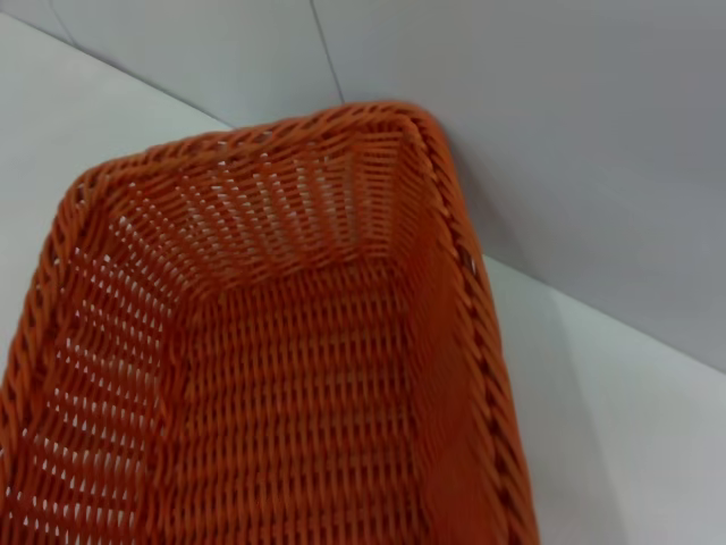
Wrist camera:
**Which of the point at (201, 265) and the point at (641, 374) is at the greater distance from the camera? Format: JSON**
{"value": "point at (201, 265)"}

